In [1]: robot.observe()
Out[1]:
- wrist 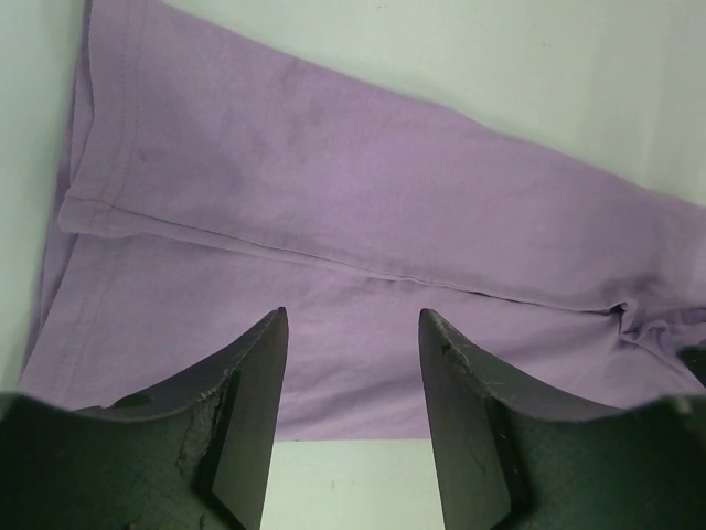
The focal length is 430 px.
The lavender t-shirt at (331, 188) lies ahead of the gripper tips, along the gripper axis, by 12.0 cm.
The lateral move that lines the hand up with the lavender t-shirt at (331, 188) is 1.0 cm left.
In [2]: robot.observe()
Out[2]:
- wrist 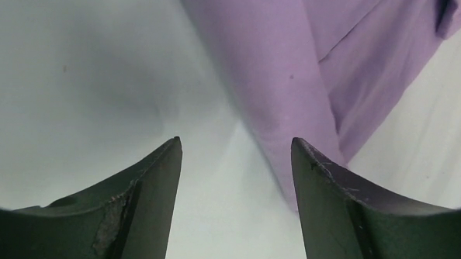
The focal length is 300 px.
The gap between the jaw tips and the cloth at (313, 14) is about 10.2 cm.
